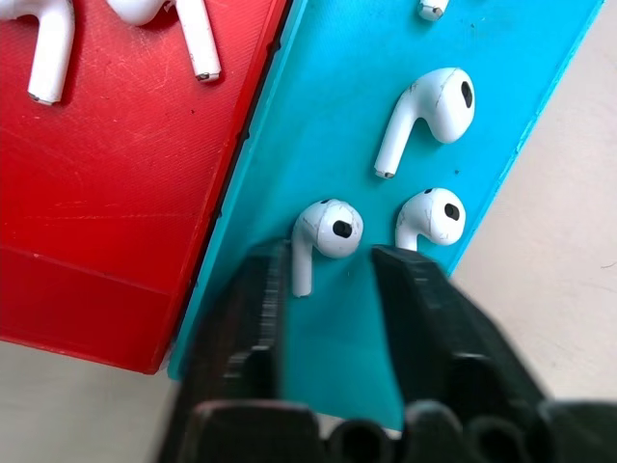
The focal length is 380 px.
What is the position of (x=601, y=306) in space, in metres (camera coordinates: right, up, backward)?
(0.108, -0.028, -0.137)

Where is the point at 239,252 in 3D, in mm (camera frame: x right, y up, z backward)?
(-16, -6, -96)

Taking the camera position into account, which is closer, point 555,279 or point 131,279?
point 131,279

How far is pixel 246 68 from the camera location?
9.2 centimetres

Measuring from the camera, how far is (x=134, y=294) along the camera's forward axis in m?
0.104

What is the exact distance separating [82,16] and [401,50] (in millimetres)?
75

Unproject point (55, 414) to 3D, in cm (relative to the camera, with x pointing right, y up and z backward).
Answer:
(-7.5, -5.5, -11.3)

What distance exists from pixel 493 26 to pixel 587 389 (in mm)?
142

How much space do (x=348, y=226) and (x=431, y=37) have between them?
0.052m

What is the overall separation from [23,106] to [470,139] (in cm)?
11.3

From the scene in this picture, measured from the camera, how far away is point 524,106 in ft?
0.339

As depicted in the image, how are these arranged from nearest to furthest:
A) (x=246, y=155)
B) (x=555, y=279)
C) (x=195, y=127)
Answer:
(x=246, y=155) < (x=195, y=127) < (x=555, y=279)

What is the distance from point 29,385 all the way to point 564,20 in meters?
0.179

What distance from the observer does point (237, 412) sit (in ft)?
0.162

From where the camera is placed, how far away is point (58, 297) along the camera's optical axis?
95mm

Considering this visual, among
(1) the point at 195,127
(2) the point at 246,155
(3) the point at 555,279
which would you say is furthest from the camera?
(3) the point at 555,279

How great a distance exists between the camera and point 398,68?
9.7cm

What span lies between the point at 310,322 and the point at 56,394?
0.258ft

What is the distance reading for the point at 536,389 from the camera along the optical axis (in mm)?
61

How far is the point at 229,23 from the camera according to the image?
0.088 m

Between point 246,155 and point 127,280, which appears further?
point 127,280

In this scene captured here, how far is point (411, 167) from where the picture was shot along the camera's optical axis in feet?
0.340
